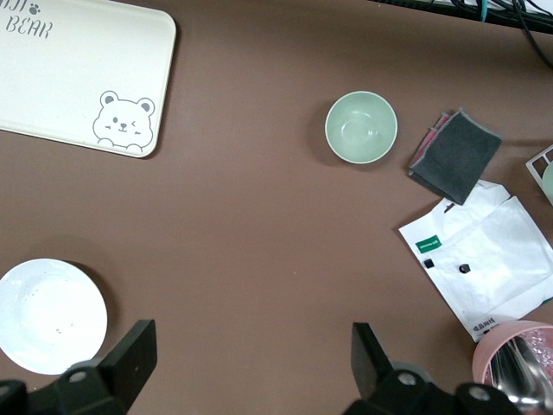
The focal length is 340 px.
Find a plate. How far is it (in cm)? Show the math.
Pixel: (53, 306)
Edge pixels: (53, 259), (53, 374)
Size in pixels = 374 - 259 = 115 px
Real size: about 23.0 cm
Distance from the camera = focal length * real size / size in pixels = 340 * 23.0 / 115 = 68.0 cm
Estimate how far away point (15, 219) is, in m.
0.65
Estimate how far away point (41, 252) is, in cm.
65.0
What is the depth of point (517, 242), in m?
0.61
